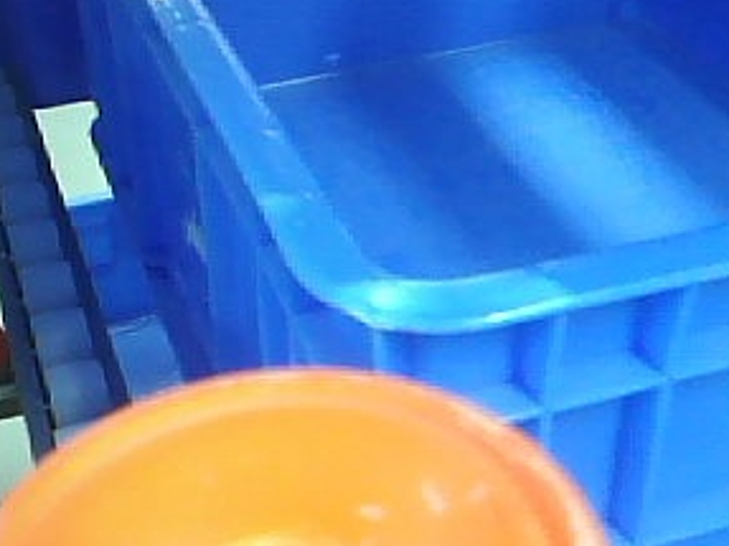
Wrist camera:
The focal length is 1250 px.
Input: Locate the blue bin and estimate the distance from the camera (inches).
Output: (524, 288), 8.9 inches
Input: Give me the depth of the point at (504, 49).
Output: 26.6 inches
